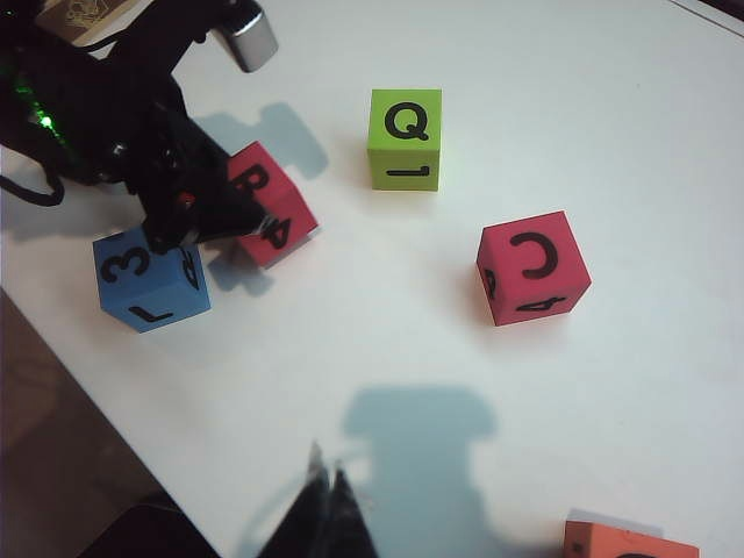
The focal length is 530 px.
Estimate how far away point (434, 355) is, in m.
0.348
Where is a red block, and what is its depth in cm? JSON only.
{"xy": [530, 264], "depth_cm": 31.5}
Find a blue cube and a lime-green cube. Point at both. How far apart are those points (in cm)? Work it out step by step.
Blue cube: at (148, 290), depth ≈ 32.5 cm
Lime-green cube: at (403, 140), depth ≈ 35.7 cm
Gap in the image plane ≈ 18.7 cm
Depth gap = 35.7 − 32.5 = 3.2 cm
Total distance = √(gap in the image plane² + depth gap²) = √(18.7² + 3.2²) = 19.0 cm
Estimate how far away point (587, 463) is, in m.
0.316
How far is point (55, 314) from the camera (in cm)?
38.1
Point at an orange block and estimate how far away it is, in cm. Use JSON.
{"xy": [587, 539], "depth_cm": 26.1}
